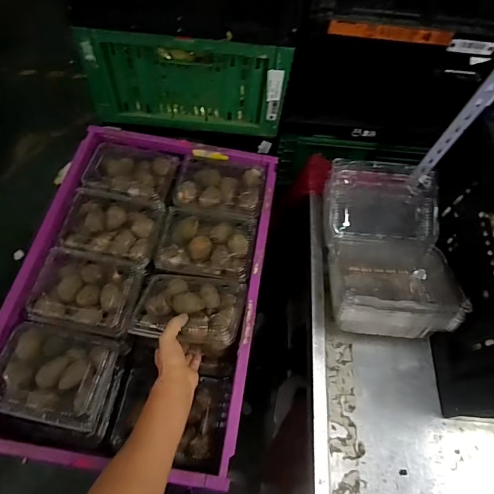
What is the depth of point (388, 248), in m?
0.561
